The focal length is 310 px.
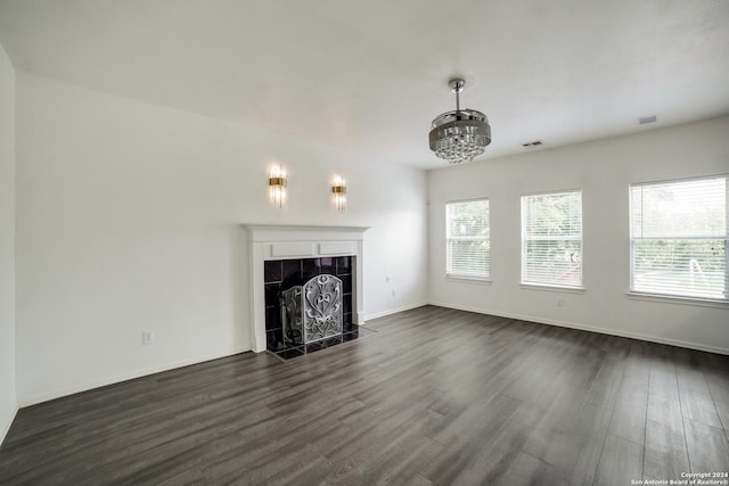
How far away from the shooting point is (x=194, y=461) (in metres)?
1.97

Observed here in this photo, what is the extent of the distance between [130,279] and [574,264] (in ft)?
18.8

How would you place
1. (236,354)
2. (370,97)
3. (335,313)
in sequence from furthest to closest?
(335,313) → (236,354) → (370,97)

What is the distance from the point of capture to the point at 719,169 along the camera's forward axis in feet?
12.1

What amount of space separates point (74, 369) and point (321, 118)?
3449mm

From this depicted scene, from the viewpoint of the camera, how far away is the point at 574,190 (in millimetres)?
4715

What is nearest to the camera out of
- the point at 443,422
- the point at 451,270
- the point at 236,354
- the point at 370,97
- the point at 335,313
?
the point at 443,422

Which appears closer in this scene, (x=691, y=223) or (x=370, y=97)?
(x=370, y=97)

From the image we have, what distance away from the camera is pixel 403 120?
3.72 m

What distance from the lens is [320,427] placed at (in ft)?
7.56

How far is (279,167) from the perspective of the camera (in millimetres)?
4184

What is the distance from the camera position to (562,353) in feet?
12.2

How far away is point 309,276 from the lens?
439cm

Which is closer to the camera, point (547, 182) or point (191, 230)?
point (191, 230)

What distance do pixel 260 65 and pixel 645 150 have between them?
4.82 meters

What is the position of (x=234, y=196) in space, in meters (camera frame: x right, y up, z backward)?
(-1.58, 0.56, -3.81)

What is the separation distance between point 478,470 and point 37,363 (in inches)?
141

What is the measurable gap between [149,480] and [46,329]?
6.12ft

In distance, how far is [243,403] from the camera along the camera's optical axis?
266 cm

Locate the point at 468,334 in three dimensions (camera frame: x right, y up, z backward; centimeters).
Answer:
(148, -130, -448)

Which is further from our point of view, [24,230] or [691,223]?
[691,223]

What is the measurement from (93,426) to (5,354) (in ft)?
2.80

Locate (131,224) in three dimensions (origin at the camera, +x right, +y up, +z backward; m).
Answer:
(-2.31, 0.18, -3.13)
